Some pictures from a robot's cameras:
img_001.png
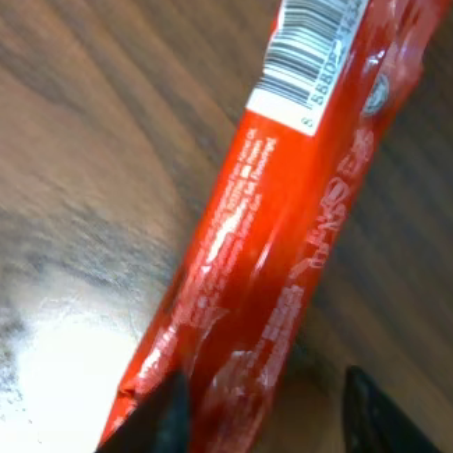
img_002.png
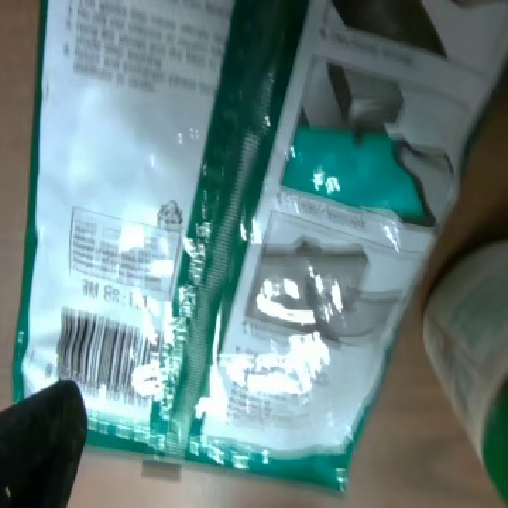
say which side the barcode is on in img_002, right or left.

left

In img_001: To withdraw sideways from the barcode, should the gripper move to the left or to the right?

left

